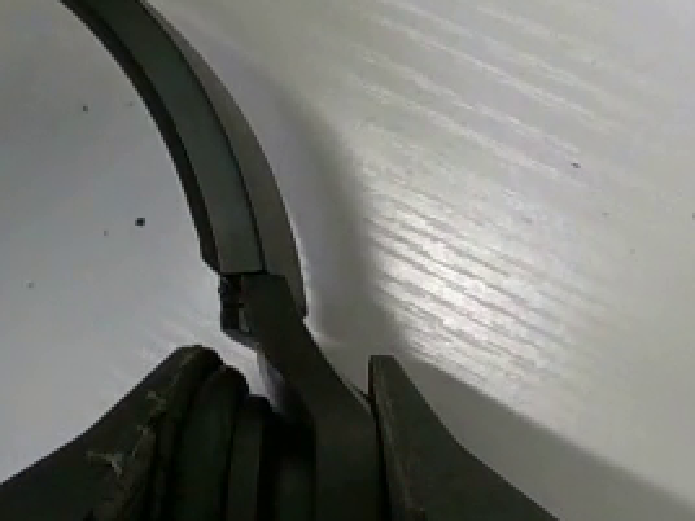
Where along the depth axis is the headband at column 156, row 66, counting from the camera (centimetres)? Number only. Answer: 14.0
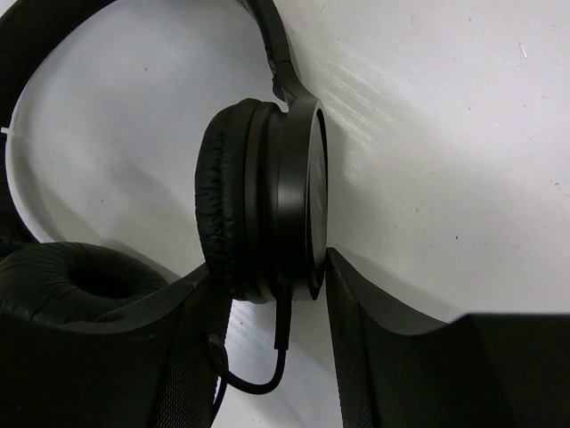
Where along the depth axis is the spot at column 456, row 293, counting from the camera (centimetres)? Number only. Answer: 14.3
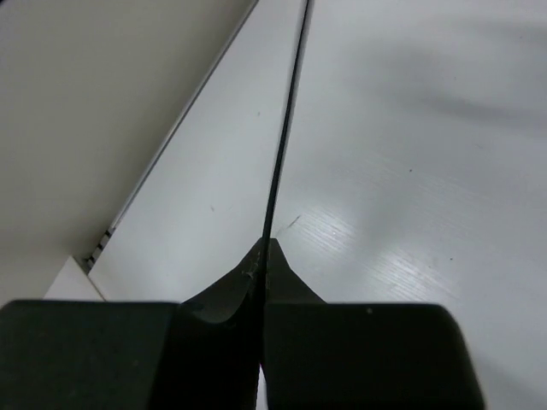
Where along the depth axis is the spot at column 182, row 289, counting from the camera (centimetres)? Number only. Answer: 51.4
